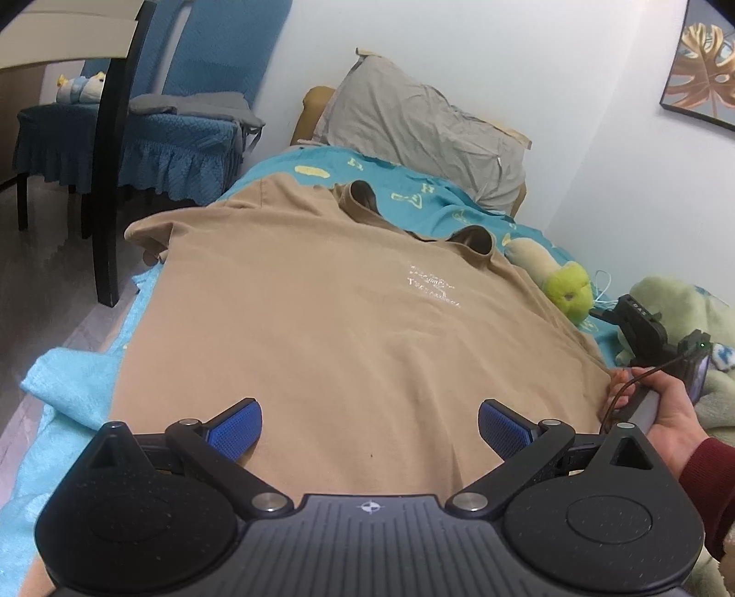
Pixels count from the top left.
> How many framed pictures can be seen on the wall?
One
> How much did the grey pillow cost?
The photo can't show that.
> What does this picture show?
A tan garment is spread out on a bed with blue bedding and a grey pillow, with black gripper jaws in front and a hand holding a black device at the right.
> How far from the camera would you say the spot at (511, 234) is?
It's about 89.6 cm away.
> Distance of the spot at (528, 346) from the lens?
The depth is 34.1 cm.
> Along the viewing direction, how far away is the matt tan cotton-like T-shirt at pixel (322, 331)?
About 23.7 cm from the camera.
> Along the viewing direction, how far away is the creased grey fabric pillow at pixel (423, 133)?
I'd estimate 90.3 cm.
